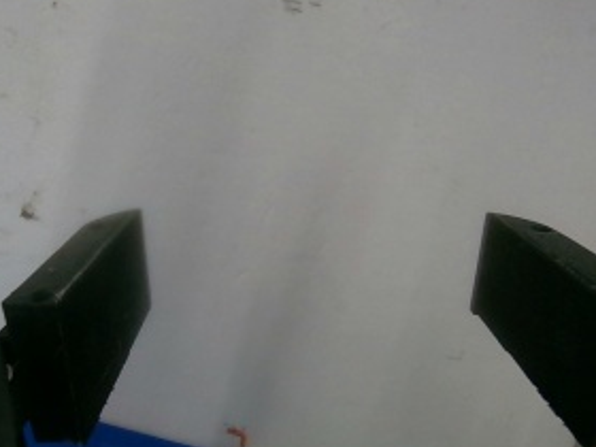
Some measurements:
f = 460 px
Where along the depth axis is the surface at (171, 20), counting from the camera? 19.0 centimeters.
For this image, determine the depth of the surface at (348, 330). Close to 20.1 centimeters.
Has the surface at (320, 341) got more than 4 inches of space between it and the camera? yes
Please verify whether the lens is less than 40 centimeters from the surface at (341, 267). yes
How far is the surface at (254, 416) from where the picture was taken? Depth: 20.3 centimeters.
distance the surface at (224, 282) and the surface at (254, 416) 6.1 centimeters or so.
